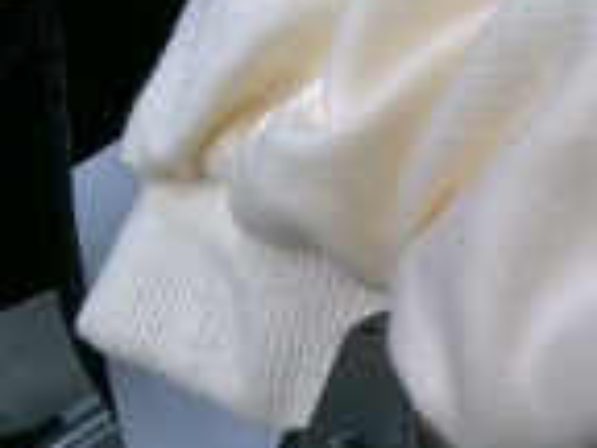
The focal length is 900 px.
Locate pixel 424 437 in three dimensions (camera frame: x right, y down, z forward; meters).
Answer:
(0.012, 0.020, 0.085)

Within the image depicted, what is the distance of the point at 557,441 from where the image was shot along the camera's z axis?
0.238 ft

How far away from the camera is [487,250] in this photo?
0.246ft

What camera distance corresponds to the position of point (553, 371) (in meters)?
0.071

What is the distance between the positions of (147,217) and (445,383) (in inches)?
3.23

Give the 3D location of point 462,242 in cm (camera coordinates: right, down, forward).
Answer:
(1.4, 0.2, 7.8)

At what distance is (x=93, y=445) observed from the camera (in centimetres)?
139.3

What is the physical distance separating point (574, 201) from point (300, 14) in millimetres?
50

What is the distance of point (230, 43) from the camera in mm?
120

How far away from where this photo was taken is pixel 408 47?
0.096 m

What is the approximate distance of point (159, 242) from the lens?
0.495 feet

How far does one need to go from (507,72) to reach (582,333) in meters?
0.025

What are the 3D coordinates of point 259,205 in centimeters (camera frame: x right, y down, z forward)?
(-0.4, -0.2, 11.9)

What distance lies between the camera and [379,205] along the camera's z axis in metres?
0.103

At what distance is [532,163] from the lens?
7.1cm

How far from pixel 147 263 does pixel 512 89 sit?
0.086m
